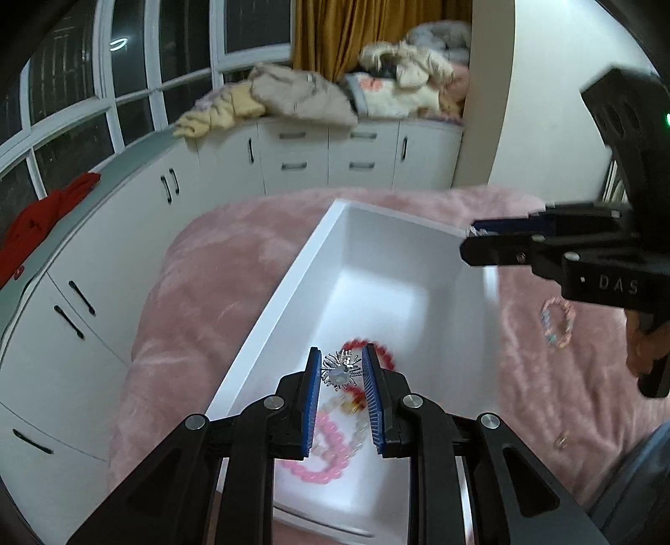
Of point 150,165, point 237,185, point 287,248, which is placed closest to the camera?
point 287,248

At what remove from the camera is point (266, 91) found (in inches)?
35.94

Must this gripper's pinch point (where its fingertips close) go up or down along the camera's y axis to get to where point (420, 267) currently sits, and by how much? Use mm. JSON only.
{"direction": "up", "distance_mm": 61}

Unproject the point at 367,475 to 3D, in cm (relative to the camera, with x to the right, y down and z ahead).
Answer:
(2.8, 17.2, 19.3)

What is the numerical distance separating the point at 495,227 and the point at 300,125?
123.1 cm

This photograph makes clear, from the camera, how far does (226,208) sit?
0.416 metres

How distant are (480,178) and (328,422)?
1275 mm

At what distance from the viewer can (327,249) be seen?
0.835 feet

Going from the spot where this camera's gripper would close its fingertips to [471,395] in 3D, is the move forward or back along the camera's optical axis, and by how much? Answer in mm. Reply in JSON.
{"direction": "forward", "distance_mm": 36}

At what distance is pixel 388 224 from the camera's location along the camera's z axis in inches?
10.88

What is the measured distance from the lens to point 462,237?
253 millimetres

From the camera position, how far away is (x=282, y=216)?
38.9 centimetres

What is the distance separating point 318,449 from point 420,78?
1369 millimetres

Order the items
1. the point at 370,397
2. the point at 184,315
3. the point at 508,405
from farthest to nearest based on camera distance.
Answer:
the point at 184,315
the point at 508,405
the point at 370,397

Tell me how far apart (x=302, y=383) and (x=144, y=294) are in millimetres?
981

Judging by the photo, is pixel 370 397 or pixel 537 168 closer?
pixel 370 397

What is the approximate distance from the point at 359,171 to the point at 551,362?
1272 mm

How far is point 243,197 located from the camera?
1343mm

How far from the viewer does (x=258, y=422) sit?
69 millimetres

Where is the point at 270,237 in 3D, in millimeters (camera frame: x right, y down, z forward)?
(-98, -76, 361)

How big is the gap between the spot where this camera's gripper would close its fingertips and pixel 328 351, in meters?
0.147

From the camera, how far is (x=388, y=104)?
3.215 feet

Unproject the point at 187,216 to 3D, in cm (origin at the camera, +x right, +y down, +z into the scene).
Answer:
(-74.0, -36.0, 108.4)

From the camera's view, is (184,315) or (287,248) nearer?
(184,315)

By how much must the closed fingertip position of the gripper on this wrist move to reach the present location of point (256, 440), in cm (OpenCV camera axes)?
(-2.3, 0.8, -6.9)

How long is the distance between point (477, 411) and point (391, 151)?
1.335 meters

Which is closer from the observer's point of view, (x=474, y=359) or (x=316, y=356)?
(x=316, y=356)
